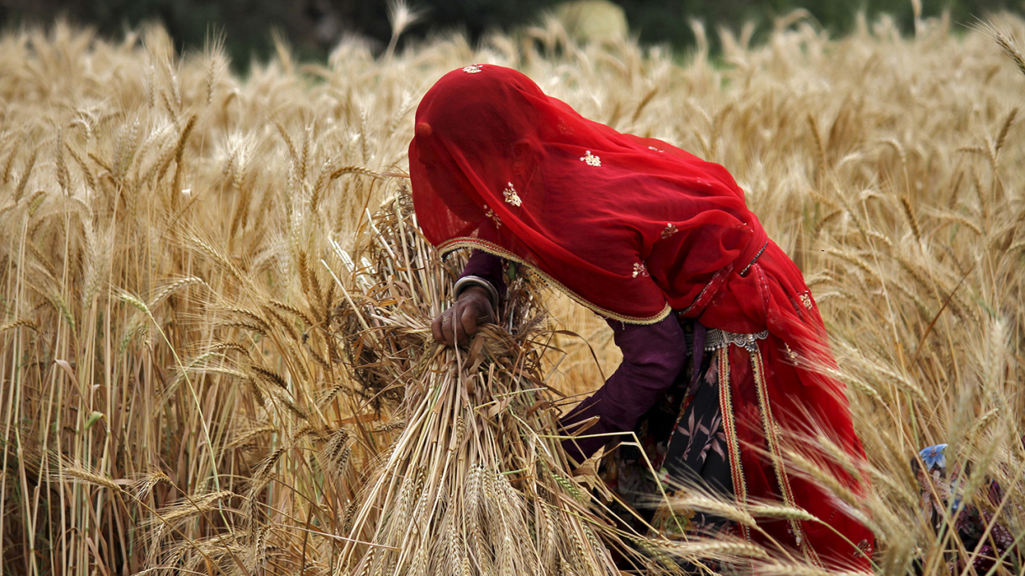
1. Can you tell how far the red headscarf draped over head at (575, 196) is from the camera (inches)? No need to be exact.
Approximately 65 in.
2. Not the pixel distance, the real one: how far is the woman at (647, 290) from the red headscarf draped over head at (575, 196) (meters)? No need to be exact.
~0.22 m
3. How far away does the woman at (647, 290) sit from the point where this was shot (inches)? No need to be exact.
Somewhere near 65 in.
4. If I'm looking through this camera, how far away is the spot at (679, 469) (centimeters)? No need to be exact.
173 cm.
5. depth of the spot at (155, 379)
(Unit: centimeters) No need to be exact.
I'd say 219 cm.
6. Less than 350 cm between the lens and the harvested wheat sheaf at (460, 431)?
yes
